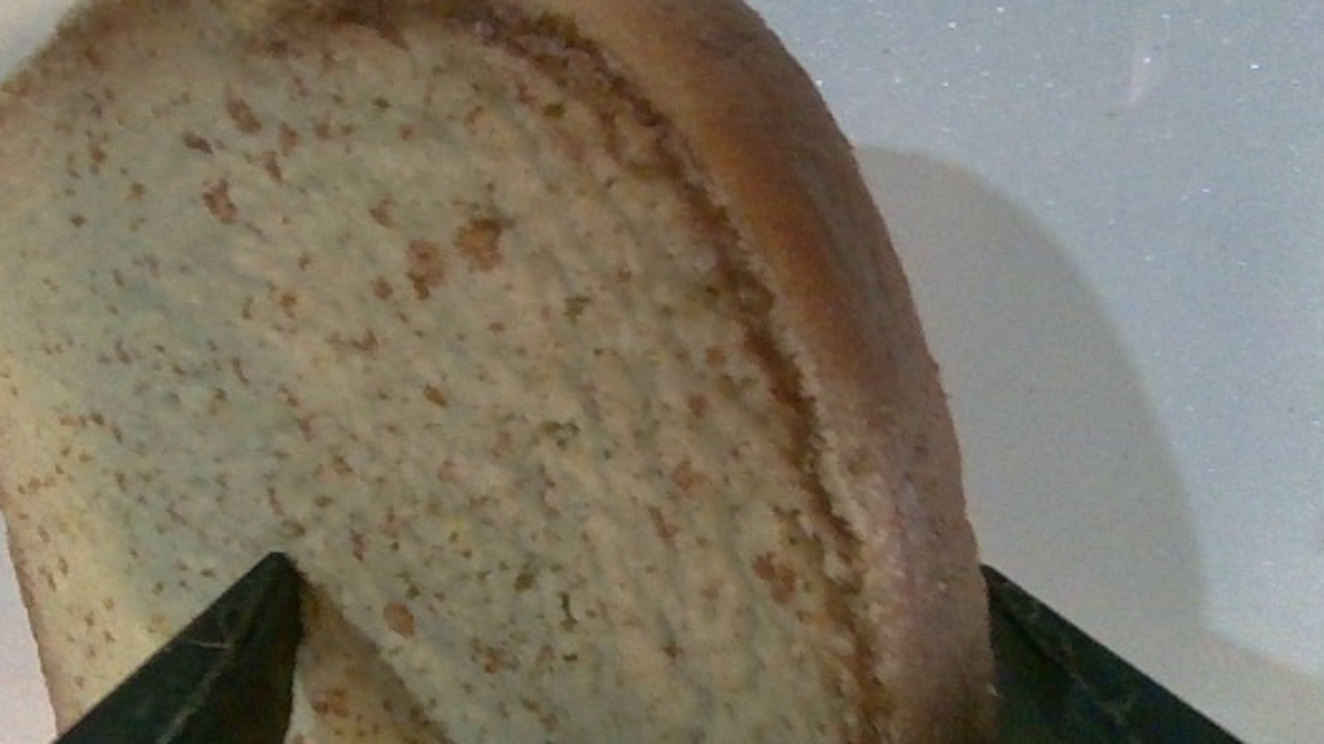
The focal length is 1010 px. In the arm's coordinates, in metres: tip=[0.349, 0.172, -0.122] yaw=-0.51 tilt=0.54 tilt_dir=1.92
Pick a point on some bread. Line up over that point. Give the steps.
Bread: at (493, 437)
Where the gripper would land: (623, 597)
Gap right in the image ~ -0.004 m
Gap up in the image ~ 0.021 m
Image right, in the arm's axes = (cos(yaw), sin(yaw)) = (cos(-0.51), sin(-0.51)) = (0.873, -0.488)
Image up, in the arm's axes = (-sin(yaw), cos(yaw)) = (0.488, 0.873)
Move = gap right * image right + gap up * image up = -0.004 * (0.873, -0.488) + 0.021 * (0.488, 0.873) = (0.007, 0.020) m
Target = tip + move = (0.349, 0.172) + (0.007, 0.020) = (0.356, 0.192) m
Distance to move = sqrt(0.007**2 + 0.020**2) = 0.021 m
Already lined up (within 0.02 m)? 0.021 >= 0.02, so no
